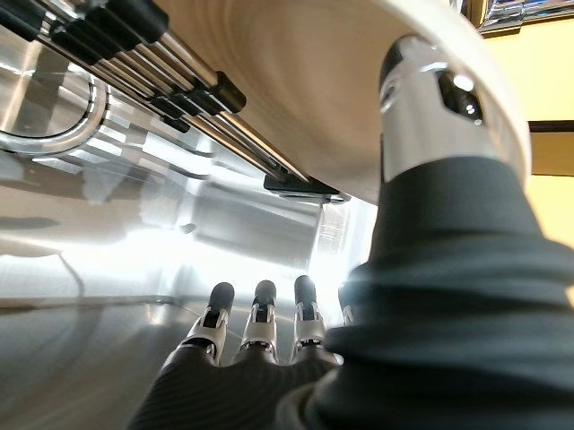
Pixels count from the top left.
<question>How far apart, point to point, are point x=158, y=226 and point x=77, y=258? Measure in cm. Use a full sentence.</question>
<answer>The distance from point x=158, y=226 to point x=77, y=258 is 9.3 centimeters.</answer>
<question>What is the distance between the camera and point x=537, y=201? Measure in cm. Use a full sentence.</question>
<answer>Point x=537, y=201 sits 30.6 centimeters from the camera.</answer>
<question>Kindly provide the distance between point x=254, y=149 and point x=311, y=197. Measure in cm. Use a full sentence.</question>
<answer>The distance of point x=254, y=149 from point x=311, y=197 is about 8.5 centimeters.</answer>
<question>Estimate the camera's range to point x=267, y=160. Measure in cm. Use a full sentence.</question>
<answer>Measured from the camera, point x=267, y=160 is 25.1 centimeters away.</answer>
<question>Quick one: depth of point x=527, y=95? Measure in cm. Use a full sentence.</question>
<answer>From the look of it, point x=527, y=95 is 32.0 centimeters from the camera.</answer>
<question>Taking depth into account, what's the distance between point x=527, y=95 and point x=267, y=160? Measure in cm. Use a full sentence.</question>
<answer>The direct distance between point x=527, y=95 and point x=267, y=160 works out to 31.8 centimeters.</answer>
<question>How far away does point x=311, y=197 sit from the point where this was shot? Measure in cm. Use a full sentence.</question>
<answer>Point x=311, y=197 lies at roughly 28.0 centimeters from the camera.</answer>
